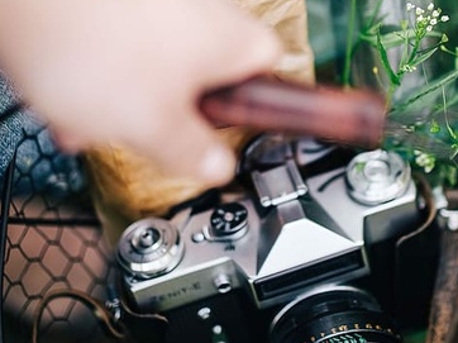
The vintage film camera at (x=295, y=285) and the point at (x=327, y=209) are 4 cm apart.
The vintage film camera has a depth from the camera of 50 cm.
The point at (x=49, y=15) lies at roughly 43 cm from the camera.
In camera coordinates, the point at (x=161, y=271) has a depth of 49 cm.
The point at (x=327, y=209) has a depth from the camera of 51 cm.
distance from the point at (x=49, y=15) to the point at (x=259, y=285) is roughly 15 cm
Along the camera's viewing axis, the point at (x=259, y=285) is 50 cm out.
